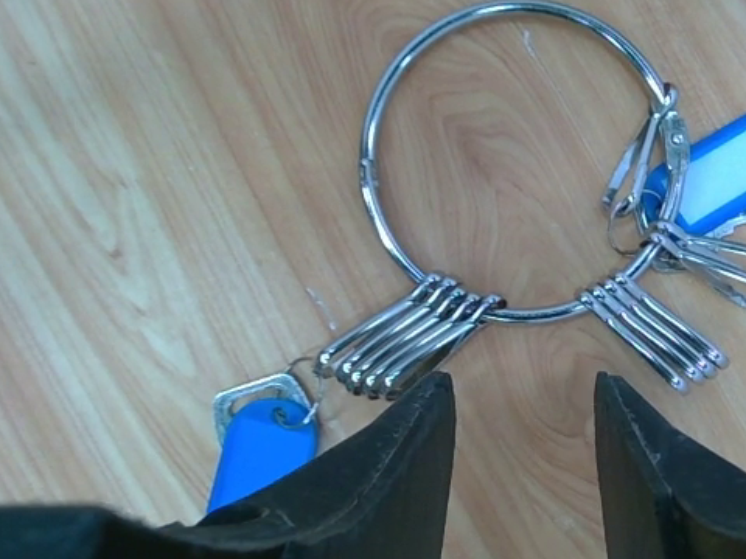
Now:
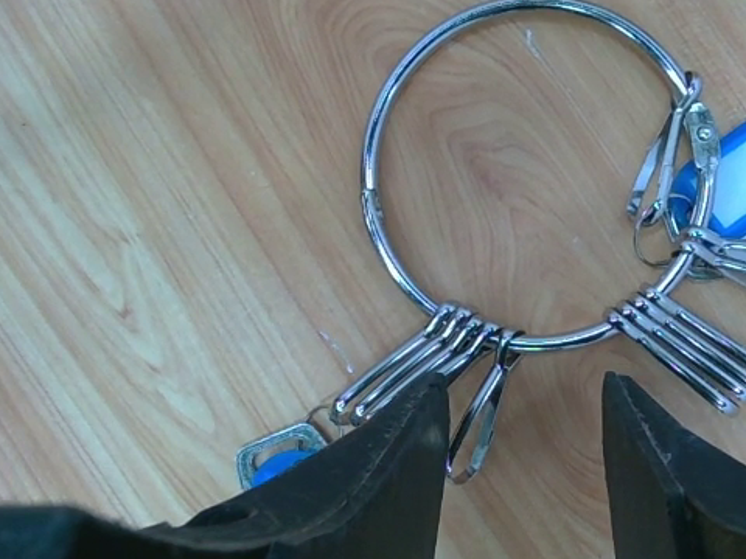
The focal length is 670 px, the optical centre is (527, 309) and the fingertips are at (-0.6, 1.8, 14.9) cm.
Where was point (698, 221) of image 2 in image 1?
[666, 216]
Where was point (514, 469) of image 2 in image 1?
[479, 431]
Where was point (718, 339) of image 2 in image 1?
[678, 324]
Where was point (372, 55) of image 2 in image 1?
[380, 36]
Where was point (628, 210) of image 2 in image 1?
[604, 201]
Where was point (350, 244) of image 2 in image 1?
[344, 209]
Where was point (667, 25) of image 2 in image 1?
[650, 41]
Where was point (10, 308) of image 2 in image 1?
out of view
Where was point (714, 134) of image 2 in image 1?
[685, 140]
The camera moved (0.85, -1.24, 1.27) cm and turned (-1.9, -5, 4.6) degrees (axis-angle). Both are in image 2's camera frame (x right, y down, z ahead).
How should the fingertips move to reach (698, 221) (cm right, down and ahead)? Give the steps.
In image 1: (666, 216)
Lens distortion: small
Without the rotation = (666, 216) rotated by (1.9, 5, -4.6) degrees = (720, 177)
Shift in y = 177 − 221 = -44 px
Pixels from centre = 177 − 309 = -132 px
Depth = (focal length × move down − pixels from centre × move ahead) ÷ shift = (670 × (-1.24) − (-132) × 1.27) ÷ (-44) = (-830.8 − (-167.64)) ÷ (-44) = -663.16 ÷ (-44) = 15.1 cm
Right of the camera = (x − centre x) × depth ÷ focal length = (698 − 527) × 15.1 ÷ 670 = 3.9 cm
Down from the camera = (y − centre y) × depth ÷ focal length = (221 − 309) × 15.1 ÷ 670 = -2.0 cm
Offset = (right, down, depth) − fingertips = (3.9, -2.0, 15.1) − (-0.6, 1.8, 14.9) = (4.5, -3.8, 0.2) cm
If I closed now, would that point be between the fingertips? no
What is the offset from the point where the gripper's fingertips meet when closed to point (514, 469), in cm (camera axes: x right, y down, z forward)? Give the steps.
In image 1: (479, 431)
Lens distortion: small
Without the rotation = (479, 431) rotated by (1.9, 5, -4.6) degrees = (547, 409)
Shift in y = 409 − 469 = -60 px
Pixels from centre = 409 − 309 = 100 px
Depth = (focal length × move down − pixels from centre × move ahead) ÷ shift = (670 × (-1.24) − 100 × 1.27) ÷ (-60) = (-830.8 − 127) ÷ (-60) = -957.8 ÷ (-60) = 16.0 cm
Right of the camera = (x − centre x) × depth ÷ focal length = (514 − 527) × 16.0 ÷ 670 = -0.3 cm
Down from the camera = (y − centre y) × depth ÷ focal length = (469 − 309) × 16.0 ÷ 670 = 3.8 cm
Offset = (right, down, depth) − fingertips = (-0.3, 3.8, 16.0) − (-0.6, 1.8, 14.9) = (0.3, 2.0, 1.1) cm
If I closed now, would that point be between the fingertips? no
